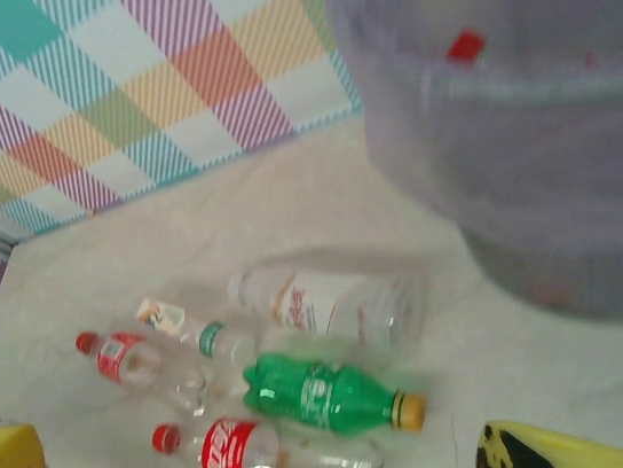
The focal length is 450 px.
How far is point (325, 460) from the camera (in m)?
0.41
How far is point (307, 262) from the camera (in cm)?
51.7
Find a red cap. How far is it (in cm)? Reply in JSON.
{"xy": [463, 46], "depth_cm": 32.4}
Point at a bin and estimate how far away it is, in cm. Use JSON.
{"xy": [486, 139], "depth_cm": 17.3}
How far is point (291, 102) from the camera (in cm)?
60.2
